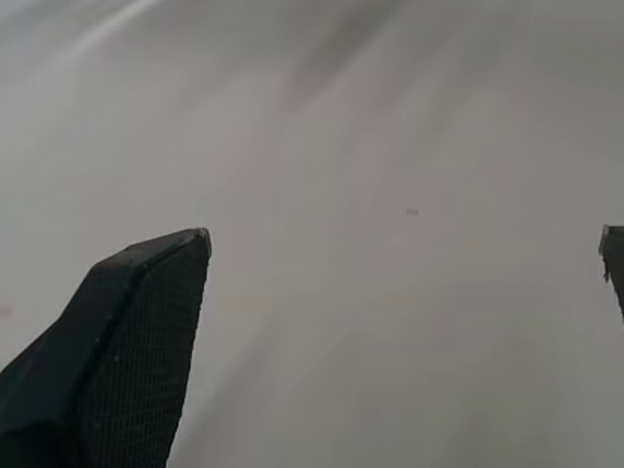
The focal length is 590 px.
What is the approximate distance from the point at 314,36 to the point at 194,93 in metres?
0.072

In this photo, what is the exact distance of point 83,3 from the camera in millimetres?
355

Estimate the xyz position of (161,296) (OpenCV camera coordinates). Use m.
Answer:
(-0.020, 0.008, 0.082)

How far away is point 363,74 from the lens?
28.5cm

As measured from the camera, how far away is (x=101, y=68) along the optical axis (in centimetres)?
30.9

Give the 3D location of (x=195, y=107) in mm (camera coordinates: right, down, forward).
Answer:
(-54, -60, 280)

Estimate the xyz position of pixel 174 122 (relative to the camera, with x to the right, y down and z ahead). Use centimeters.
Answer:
(-6.3, -5.1, 27.3)

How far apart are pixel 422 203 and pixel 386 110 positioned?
0.203 feet

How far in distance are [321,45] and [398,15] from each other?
0.050 metres

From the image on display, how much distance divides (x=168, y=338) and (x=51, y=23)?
319mm

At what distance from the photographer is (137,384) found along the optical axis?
7.4cm

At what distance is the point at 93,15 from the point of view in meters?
0.345

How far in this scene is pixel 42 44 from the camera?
328 millimetres

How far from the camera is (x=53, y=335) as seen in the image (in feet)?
0.228

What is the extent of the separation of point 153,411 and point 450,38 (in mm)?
271

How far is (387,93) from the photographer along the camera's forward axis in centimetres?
27.4

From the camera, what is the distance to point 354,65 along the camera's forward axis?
0.951 feet
